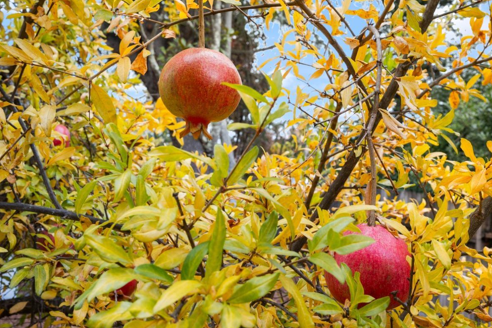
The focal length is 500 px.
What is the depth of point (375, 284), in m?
0.509
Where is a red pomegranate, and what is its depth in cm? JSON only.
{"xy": [199, 88], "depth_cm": 57.0}
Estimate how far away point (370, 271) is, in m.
0.506
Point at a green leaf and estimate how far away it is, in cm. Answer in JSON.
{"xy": [177, 155], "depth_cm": 40.8}
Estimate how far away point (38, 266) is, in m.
0.669
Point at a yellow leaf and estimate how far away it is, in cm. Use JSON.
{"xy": [299, 308], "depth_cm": 43.4}
